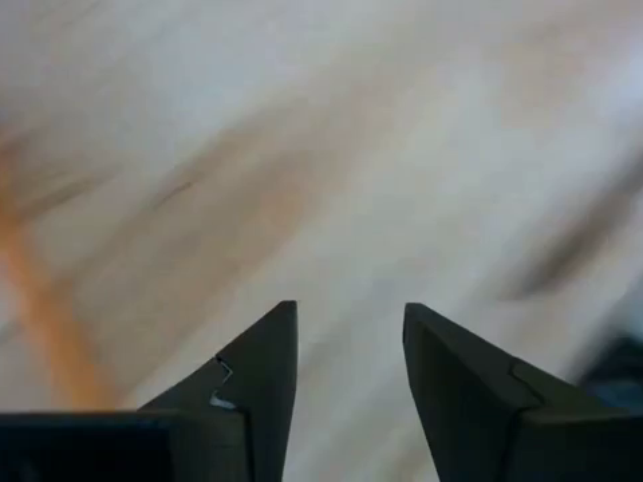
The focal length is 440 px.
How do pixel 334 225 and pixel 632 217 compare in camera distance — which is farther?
pixel 632 217

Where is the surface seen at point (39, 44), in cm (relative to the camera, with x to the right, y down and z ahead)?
(-6.9, -4.8, 10.4)

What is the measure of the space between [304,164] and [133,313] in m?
0.08

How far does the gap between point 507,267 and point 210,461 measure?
0.21 metres

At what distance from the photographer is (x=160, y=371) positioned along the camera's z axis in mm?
150

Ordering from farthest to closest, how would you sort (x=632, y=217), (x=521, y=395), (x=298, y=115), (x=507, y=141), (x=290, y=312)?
(x=632, y=217) → (x=507, y=141) → (x=298, y=115) → (x=290, y=312) → (x=521, y=395)

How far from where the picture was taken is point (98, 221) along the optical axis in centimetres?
12.4

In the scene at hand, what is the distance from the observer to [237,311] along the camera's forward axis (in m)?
0.16

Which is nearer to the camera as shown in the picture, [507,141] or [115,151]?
[115,151]

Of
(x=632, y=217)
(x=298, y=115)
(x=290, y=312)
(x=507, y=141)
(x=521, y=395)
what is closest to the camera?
(x=521, y=395)

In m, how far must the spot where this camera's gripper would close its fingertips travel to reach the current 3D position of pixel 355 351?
0.10

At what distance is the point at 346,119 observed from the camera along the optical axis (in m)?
0.16

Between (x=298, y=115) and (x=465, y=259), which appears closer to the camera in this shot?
(x=298, y=115)

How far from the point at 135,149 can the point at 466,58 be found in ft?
0.43

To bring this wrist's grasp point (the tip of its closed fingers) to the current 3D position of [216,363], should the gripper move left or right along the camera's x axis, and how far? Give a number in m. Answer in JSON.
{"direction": "left", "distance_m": 0.025}

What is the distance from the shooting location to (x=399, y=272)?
7.72 inches

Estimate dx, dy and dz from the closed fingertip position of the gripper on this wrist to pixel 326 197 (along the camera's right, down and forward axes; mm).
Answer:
(-6, -37, 53)

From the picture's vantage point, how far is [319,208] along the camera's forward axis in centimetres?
16.3

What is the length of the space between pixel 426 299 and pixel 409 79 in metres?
0.10

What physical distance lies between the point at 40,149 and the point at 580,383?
343 millimetres

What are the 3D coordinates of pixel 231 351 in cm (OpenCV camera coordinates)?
(-1.6, 2.0, 7.7)

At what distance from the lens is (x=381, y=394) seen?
0.22m

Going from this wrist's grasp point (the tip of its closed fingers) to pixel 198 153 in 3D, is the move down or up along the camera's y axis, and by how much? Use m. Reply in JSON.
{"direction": "up", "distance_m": 0.047}

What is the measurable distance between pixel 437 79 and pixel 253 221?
0.302 feet

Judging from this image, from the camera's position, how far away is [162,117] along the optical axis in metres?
0.12

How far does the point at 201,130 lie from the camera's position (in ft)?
0.43

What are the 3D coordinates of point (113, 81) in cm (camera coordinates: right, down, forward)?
(-5.6, -4.3, 11.4)
